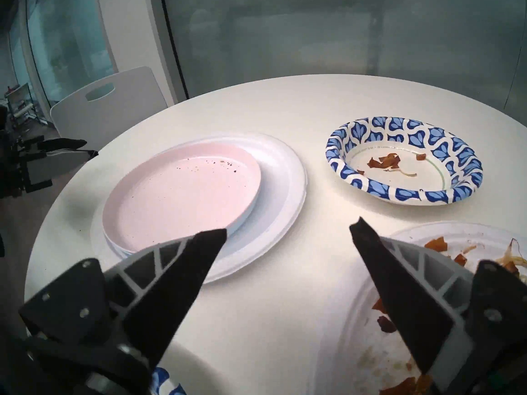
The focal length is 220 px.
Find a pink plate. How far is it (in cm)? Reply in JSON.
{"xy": [192, 188], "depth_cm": 27.4}
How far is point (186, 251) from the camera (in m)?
0.084
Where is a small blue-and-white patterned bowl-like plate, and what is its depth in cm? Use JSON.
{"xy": [437, 171], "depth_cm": 27.4}
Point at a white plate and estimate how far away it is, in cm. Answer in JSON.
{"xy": [358, 361], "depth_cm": 12.9}
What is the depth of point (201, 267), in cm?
9.2
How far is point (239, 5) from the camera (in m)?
0.758
